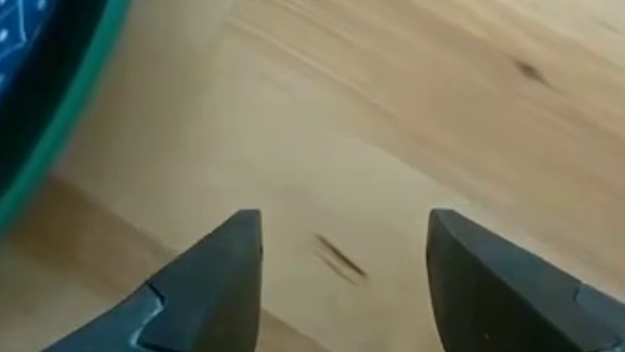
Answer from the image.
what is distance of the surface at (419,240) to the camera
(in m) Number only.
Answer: 0.129
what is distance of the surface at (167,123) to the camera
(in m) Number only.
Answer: 0.136
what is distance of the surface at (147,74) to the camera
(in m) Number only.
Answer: 0.137
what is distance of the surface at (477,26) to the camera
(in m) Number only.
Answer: 0.132
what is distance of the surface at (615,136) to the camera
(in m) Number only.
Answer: 0.128
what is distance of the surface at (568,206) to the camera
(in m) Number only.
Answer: 0.127
